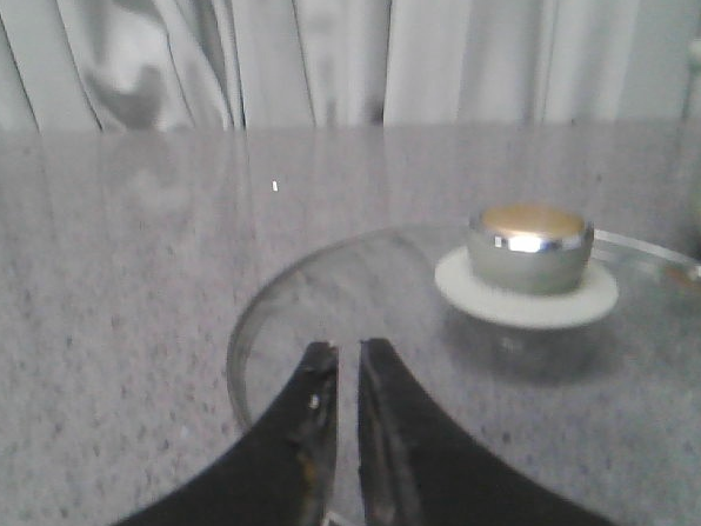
How long would a straight line from the point at x=1, y=521 to the point at x=699, y=227 be in mm? No need to be exact.

323 mm

In terms of depth, which comes first from the camera: the point at x=1, y=521 or the point at x=635, y=233?

the point at x=1, y=521

Please estimate how far the point at x=635, y=233 lies from the point at x=292, y=138. In mm, please. No need to be exact.

352 mm

dist the point at x=166, y=73 to the point at x=458, y=468 in mm? No need to be exact.

631 mm

does the point at x=292, y=138 sit closer to the lens than the point at x=458, y=468 does

no

